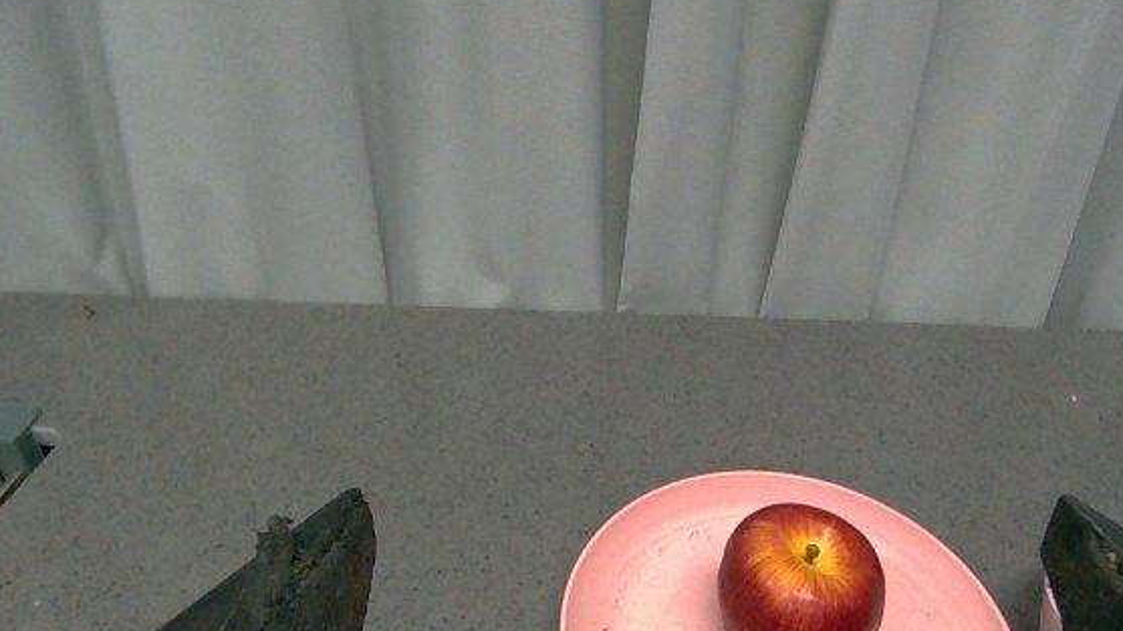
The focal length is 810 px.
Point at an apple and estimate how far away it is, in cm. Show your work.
Position in the image: (801, 577)
Edge pixels: (718, 593), (884, 593)
Span in pixels = 884 - 718 = 166 px
Physical span ≈ 7.6 cm
Distance from the camera = focal length * physical span / span in pixels = 810 * 7.6 / 166 = 37.1 cm
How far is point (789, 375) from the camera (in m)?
0.64
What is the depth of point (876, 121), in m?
0.61
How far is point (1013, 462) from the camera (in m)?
0.57
